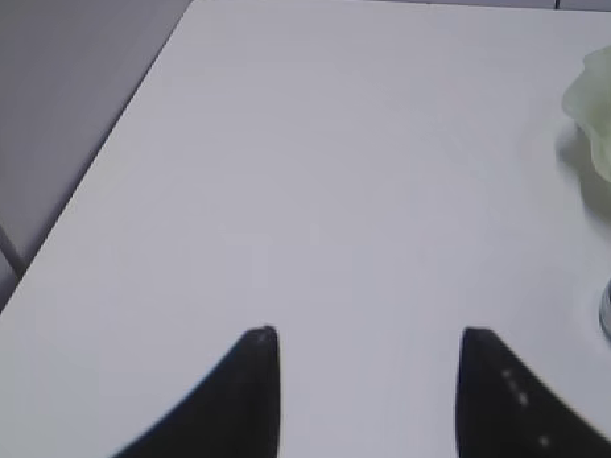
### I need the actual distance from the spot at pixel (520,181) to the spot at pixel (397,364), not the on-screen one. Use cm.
Around 19.2 cm.

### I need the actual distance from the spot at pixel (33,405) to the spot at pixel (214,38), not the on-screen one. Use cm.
Around 40.3 cm.

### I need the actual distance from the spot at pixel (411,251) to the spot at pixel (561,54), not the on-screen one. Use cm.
Around 30.0 cm.

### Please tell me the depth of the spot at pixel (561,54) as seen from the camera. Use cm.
It's about 61.3 cm away.

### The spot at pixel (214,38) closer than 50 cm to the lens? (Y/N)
N

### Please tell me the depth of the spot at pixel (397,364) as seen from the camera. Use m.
About 0.396 m.

